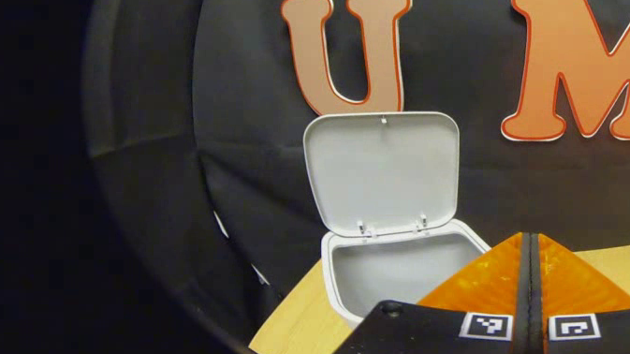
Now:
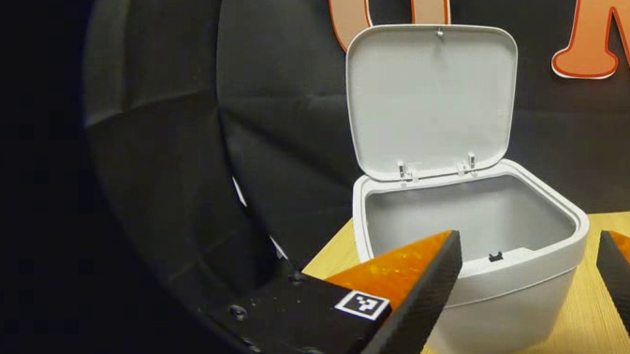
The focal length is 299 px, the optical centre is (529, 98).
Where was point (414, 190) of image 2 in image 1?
[374, 244]
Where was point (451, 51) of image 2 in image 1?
[397, 133]
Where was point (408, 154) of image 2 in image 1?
[366, 216]
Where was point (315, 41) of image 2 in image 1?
[283, 94]
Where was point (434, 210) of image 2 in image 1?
[394, 258]
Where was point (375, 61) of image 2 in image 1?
[330, 142]
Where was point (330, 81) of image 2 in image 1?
[299, 133]
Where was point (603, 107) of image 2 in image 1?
[554, 163]
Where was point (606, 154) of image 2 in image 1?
[558, 204]
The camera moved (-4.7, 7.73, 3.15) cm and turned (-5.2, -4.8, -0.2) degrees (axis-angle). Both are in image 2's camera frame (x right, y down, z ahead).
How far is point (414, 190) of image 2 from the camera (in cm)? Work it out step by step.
Match in image 1: (374, 244)
Lens distortion: too large to triangulate
Estimated depth ~ 35.2 cm
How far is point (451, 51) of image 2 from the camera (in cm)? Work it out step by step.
Match in image 1: (397, 133)
Lens distortion: too large to triangulate
Estimated depth ~ 33.3 cm
